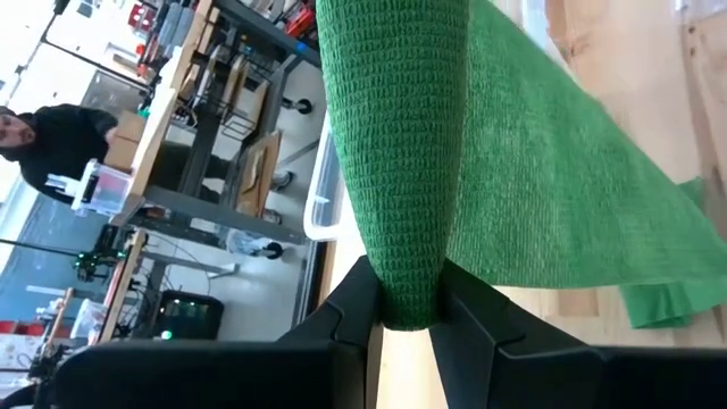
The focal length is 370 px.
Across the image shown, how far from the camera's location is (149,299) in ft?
9.287

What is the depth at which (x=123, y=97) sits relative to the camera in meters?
3.477

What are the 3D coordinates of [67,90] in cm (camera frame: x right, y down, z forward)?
(-285.5, -111.9, 348.1)

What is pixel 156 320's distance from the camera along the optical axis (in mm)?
2939

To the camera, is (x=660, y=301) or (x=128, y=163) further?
(x=128, y=163)

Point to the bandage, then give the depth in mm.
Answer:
(398, 172), 87 mm

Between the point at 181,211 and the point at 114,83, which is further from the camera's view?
the point at 114,83

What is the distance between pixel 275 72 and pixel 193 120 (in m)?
0.680

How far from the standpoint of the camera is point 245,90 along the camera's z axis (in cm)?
262.2

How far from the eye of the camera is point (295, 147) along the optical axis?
296.6 cm

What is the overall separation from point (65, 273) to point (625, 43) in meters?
4.364

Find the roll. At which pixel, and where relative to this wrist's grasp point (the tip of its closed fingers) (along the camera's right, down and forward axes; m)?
(406, 298), offset (0.000, 0.003, -0.020)

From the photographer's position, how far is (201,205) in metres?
1.729

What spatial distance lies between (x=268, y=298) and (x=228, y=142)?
112.1 centimetres

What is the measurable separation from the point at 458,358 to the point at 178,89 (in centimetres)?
185.6

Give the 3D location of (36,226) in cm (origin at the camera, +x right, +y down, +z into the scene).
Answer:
(-296.0, 17.5, 327.4)

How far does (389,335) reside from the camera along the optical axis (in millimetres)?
457

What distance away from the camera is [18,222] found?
3.209 metres

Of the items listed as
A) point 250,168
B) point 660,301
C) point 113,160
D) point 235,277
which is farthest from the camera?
point 235,277
